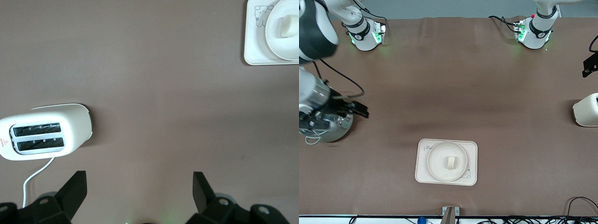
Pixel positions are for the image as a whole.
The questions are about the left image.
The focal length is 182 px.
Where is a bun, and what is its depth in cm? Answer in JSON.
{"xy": [288, 24], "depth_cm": 54.7}
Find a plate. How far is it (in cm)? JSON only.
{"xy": [276, 45], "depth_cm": 58.6}
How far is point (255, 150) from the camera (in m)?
0.661
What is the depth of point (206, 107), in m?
0.631
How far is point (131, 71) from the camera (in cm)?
60.8
